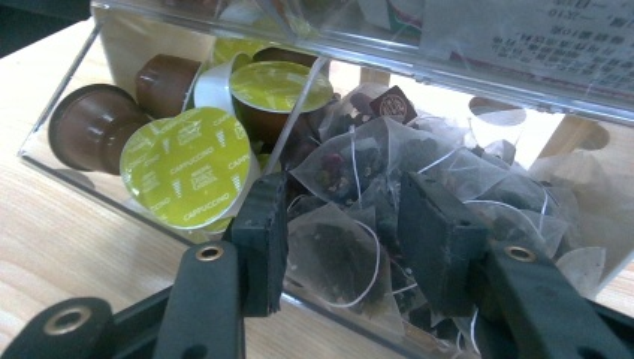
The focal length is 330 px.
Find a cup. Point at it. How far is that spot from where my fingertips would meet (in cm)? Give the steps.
Where the fingertips would meet: at (342, 198), depth ≈ 11.2 cm
Cup: at (97, 115), depth ≈ 16.8 cm
Ahead = object depth - fingertip depth = 16.8 - 11.2 = 5.6 cm
Right of the fingertips ≈ -12.3 cm
Down from the fingertips ≈ -3.9 cm
Straight-line distance = sqrt(ahead^2 + right^2 + down^2) = sqrt(5.6^2 + (-12.3)^2 + (-3.9)^2) = 14.1 cm
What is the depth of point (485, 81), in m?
0.097
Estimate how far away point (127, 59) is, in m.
0.191
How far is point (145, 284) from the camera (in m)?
0.197
